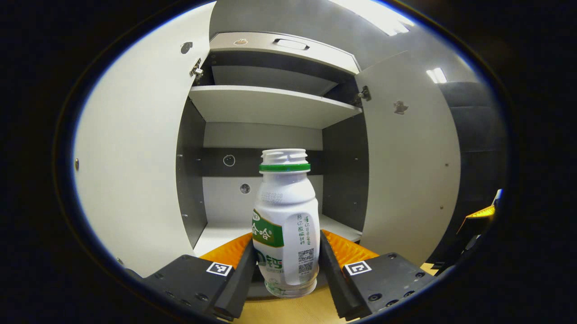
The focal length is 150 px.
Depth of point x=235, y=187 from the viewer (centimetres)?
Its depth is about 48.1 cm.
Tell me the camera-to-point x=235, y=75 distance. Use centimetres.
Maybe 40.7 cm.
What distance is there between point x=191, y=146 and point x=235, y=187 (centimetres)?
Close to 22.3 cm.
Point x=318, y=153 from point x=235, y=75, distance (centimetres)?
I'd say 48.3 cm.
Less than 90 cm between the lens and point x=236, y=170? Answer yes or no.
Yes.
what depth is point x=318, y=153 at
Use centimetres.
58.6 cm, roughly.
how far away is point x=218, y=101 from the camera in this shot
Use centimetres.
Its depth is about 31.9 cm.
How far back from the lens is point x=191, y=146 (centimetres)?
I'd estimate 33.5 cm.
